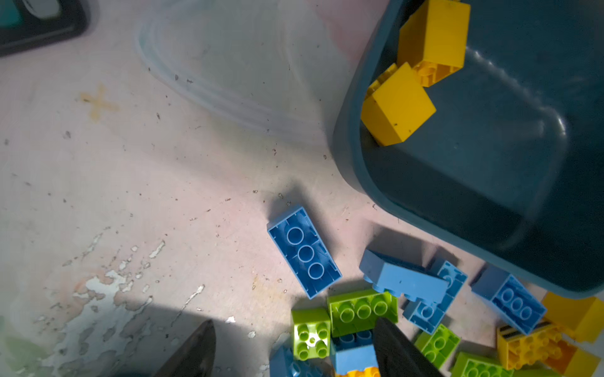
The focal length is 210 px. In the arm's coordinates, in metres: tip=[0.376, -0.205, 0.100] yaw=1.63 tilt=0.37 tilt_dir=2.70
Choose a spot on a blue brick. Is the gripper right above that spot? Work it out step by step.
Blue brick: at (292, 231)
Where the gripper would land: (272, 251)
Gap right in the image ~ 0.015 m
Gap up in the image ~ 0.020 m
Image right, in the arm's axes = (cos(yaw), sin(yaw)) = (cos(1.63), sin(1.63)) = (-0.059, 0.998)
Image up, in the arm's axes = (-sin(yaw), cos(yaw)) = (-0.998, -0.059)
Move = gap right * image right + gap up * image up = 0.015 * (-0.059, 0.998) + 0.020 * (-0.998, -0.059) = (-0.021, 0.014) m
New position = tip + move = (0.376, -0.205) + (-0.021, 0.014) = (0.355, -0.191) m
Distance to move = sqrt((-0.021)**2 + 0.014**2) = 0.025 m
Lined up (within 0.02 m)? 0.025 >= 0.02, so no
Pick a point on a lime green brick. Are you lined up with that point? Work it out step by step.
Lime green brick: at (357, 308)
Where the gripper would land: (272, 251)
Gap right in the image ~ 0.074 m
Gap up in the image ~ -0.050 m
Image right, in the arm's axes = (cos(yaw), sin(yaw)) = (cos(1.63), sin(1.63)) = (-0.059, 0.998)
Image up, in the arm's axes = (-sin(yaw), cos(yaw)) = (-0.998, -0.059)
Move = gap right * image right + gap up * image up = 0.074 * (-0.059, 0.998) + (-0.050) * (-0.998, -0.059) = (0.046, 0.077) m
New position = tip + move = (0.376, -0.205) + (0.046, 0.077) = (0.422, -0.128) m
Distance to move = sqrt(0.046**2 + 0.077**2) = 0.090 m
Lined up (within 0.02 m)? 0.090 >= 0.02, so no
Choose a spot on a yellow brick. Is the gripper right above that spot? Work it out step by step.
Yellow brick: at (433, 35)
Where the gripper would land: (272, 251)
Gap right in the image ~ 0.108 m
Gap up in the image ~ 0.149 m
Image right, in the arm's axes = (cos(yaw), sin(yaw)) = (cos(1.63), sin(1.63)) = (-0.059, 0.998)
Image up, in the arm's axes = (-sin(yaw), cos(yaw)) = (-0.998, -0.059)
Move = gap right * image right + gap up * image up = 0.108 * (-0.059, 0.998) + 0.149 * (-0.998, -0.059) = (-0.155, 0.099) m
New position = tip + move = (0.376, -0.205) + (-0.155, 0.099) = (0.221, -0.106) m
Distance to move = sqrt((-0.155)**2 + 0.099**2) = 0.184 m
Lined up (within 0.02 m)? 0.184 >= 0.02, so no
